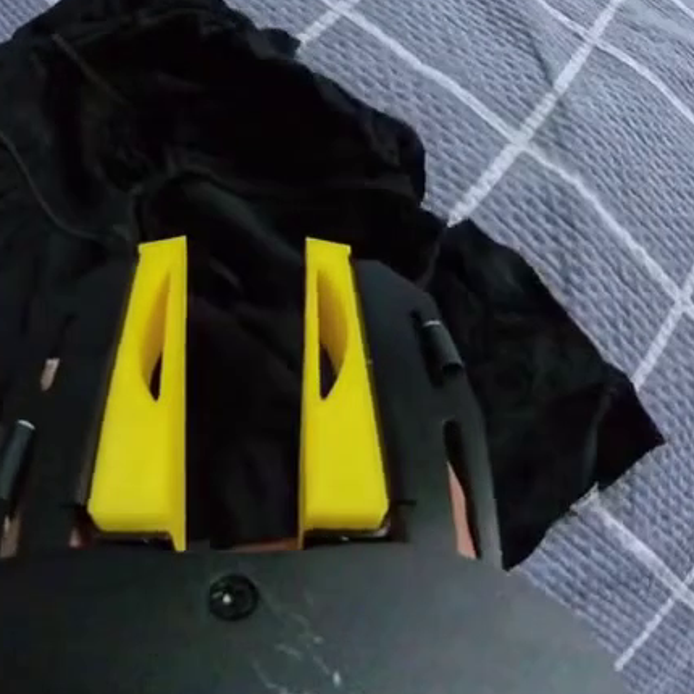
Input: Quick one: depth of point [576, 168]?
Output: 258 mm
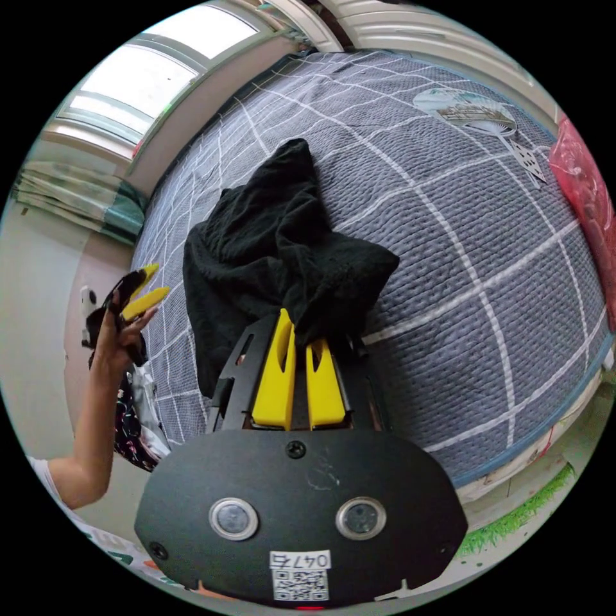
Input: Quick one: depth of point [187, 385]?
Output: 319 mm
